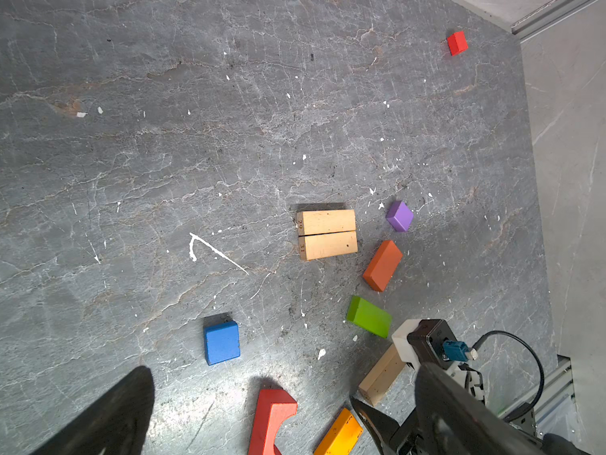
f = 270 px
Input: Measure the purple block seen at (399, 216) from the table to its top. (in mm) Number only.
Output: 15
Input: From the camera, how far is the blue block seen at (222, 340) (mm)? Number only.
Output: 250
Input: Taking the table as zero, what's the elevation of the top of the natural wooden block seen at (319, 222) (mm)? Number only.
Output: 15
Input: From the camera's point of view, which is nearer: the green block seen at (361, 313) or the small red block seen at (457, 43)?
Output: green block
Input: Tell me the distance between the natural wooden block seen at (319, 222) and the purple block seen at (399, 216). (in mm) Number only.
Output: 133
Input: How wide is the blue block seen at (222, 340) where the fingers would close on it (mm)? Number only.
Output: 31
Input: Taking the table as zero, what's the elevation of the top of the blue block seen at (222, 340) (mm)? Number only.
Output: 15
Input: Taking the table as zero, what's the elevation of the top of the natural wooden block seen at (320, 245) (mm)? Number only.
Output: 15
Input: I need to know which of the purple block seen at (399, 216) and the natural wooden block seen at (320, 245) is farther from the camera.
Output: purple block
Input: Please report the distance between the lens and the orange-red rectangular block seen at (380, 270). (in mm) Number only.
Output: 349
